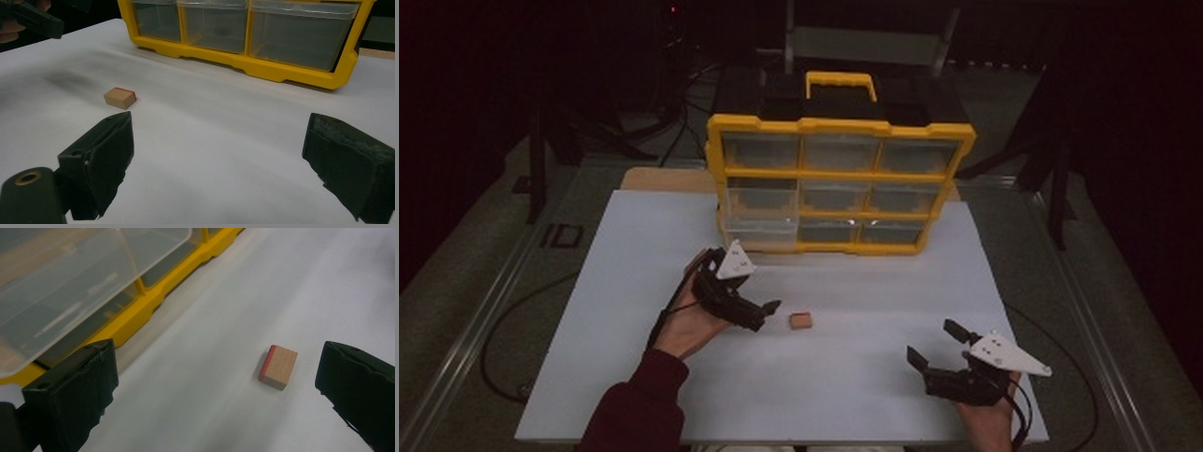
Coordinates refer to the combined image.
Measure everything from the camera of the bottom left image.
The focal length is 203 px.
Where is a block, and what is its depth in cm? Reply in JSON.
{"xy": [278, 366], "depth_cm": 18.0}
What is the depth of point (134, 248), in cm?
19.0
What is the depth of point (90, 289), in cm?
17.2
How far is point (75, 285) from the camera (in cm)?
16.2
